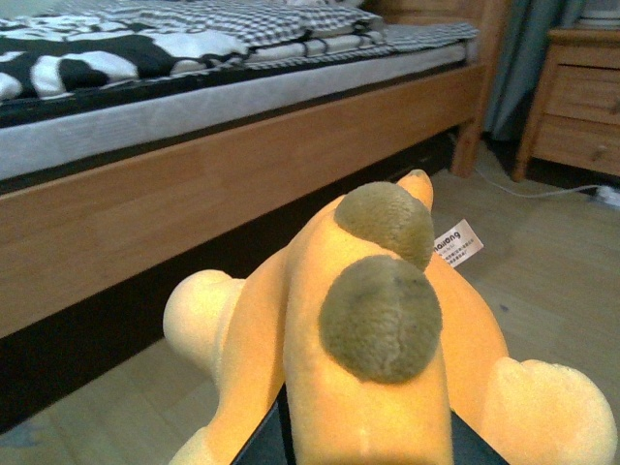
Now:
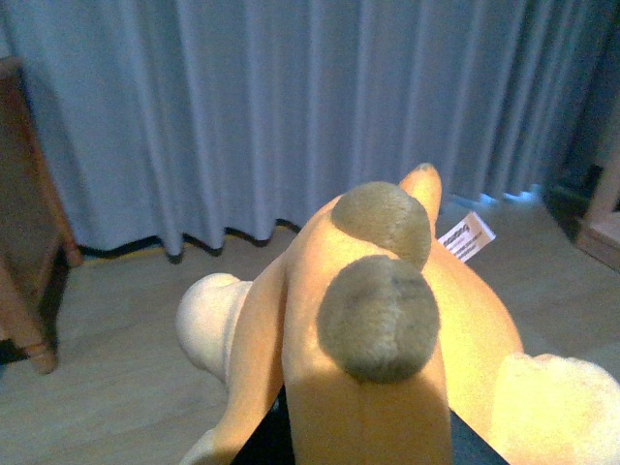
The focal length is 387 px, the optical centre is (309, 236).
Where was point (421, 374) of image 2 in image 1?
on the gripper
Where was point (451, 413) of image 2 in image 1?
on the gripper
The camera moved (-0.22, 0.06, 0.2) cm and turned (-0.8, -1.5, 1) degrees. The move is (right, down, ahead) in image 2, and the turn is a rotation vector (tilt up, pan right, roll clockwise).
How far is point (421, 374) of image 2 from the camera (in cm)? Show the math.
Match in image 1: it moves with the camera, so can't triangulate
Depth by eye ≈ 6.3 cm
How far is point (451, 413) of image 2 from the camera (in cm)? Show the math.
Match in image 1: it moves with the camera, so can't triangulate
Depth by eye ≈ 7.3 cm
